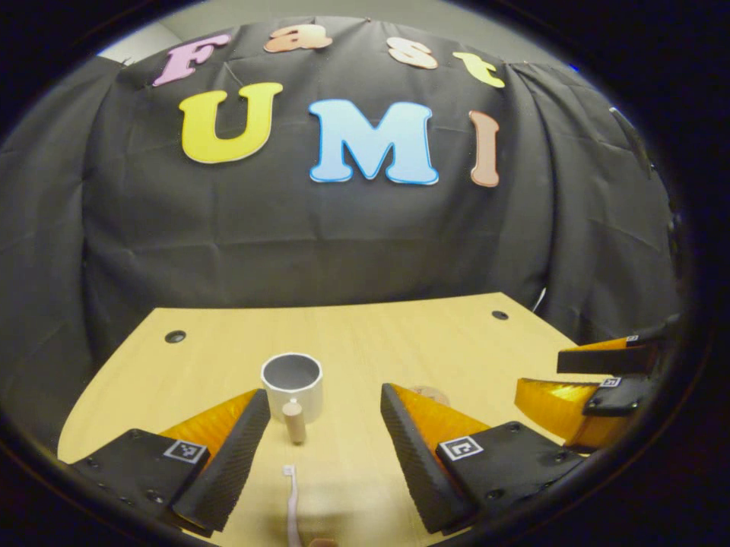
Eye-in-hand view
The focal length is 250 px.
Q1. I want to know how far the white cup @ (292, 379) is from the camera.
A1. 332mm

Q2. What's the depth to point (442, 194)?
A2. 707mm

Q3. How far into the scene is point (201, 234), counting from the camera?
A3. 567mm

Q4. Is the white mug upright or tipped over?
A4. Upright, with its opening facing up

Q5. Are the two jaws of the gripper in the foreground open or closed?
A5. The gripper is open.

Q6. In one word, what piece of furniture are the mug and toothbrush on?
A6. Table

